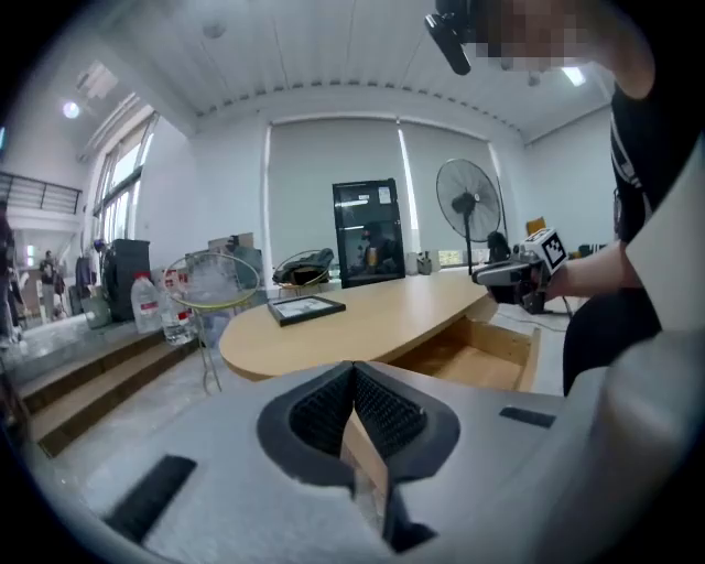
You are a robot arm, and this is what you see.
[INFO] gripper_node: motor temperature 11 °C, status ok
Do you think the open drawer @ (474, 358) or point (315, 303) is closer to the camera? The open drawer @ (474, 358) is closer to the camera.
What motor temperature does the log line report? The log line reports a motor temperature of 11 °C.
Find the distance between point (469, 340) and the open drawer @ (474, 358). Measure in meters. They're about 0.05 m apart.
For this photo, is point (325, 255) or point (429, 180) closer to the camera? Point (325, 255) is nearer.
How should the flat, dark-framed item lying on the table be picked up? Grip it gently by the edge of its frame and lift it slowly, keeping pressure off its face.
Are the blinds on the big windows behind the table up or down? They are down.
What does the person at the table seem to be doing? They seem to be using hand-held grippers to do something at the table, perhaps with its drawer.
